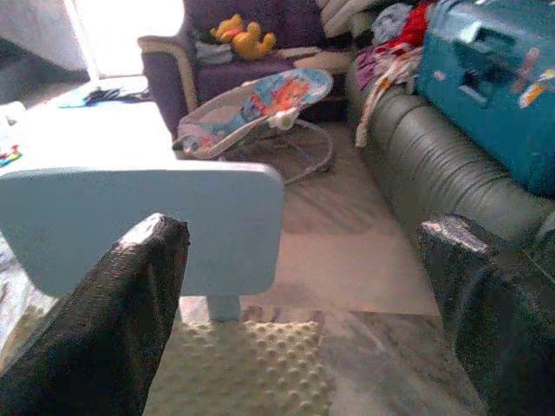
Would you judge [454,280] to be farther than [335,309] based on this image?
No

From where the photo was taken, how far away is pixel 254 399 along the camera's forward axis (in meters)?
0.418

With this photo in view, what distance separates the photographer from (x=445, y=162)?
821 mm

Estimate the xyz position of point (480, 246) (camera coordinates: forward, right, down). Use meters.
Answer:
(0.078, 0.044, 0.009)

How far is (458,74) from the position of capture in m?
0.847

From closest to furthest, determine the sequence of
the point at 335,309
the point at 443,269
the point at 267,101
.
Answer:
the point at 443,269 < the point at 335,309 < the point at 267,101

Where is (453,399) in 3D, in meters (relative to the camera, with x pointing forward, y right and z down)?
(0.806, 0.395, 0.442)

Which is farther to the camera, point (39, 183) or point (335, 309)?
point (335, 309)

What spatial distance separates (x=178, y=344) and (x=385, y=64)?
3.612 feet

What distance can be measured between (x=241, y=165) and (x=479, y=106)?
2.046 feet

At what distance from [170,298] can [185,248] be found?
0.016m

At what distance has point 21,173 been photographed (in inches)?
16.21

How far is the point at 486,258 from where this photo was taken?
7.4 cm

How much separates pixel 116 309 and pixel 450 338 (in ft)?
0.250

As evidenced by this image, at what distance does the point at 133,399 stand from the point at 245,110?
1.510 metres

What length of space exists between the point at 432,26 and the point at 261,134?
2.171 ft

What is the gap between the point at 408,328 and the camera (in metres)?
0.929

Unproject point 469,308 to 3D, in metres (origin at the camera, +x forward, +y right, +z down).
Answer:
(0.078, 0.042, 0.023)

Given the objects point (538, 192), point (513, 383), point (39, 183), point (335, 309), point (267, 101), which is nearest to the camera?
point (513, 383)

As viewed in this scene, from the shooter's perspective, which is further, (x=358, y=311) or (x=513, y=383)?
(x=358, y=311)

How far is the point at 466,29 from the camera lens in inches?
31.93

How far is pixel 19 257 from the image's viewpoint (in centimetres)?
45.5

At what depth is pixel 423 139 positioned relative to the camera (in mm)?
909
